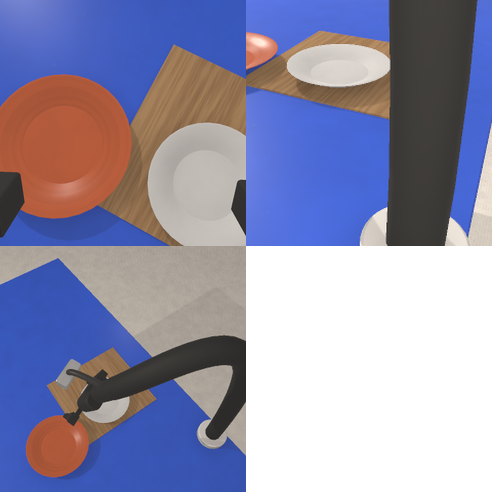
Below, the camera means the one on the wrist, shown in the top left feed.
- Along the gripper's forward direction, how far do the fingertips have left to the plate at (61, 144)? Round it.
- 21 centimetres
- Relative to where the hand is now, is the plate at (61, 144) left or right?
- Left
